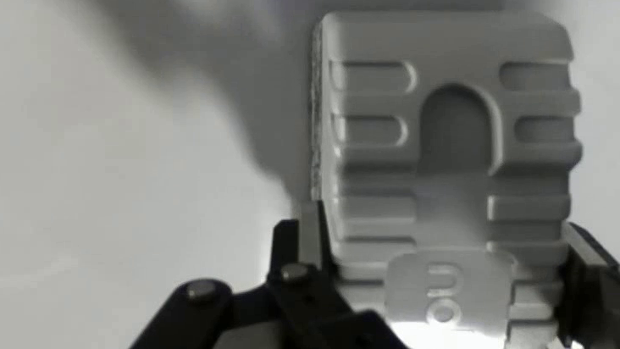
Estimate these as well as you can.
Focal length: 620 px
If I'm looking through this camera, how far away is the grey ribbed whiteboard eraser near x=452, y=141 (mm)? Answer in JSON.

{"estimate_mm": 134}

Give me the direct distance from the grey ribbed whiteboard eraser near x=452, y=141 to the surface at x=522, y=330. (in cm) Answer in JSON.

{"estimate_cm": 4.9}

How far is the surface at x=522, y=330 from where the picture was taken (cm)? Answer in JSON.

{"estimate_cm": 14.5}

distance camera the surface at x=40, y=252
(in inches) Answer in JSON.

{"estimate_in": 7.3}

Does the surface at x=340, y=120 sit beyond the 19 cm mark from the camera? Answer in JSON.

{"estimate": false}

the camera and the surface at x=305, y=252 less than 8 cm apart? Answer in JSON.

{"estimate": false}

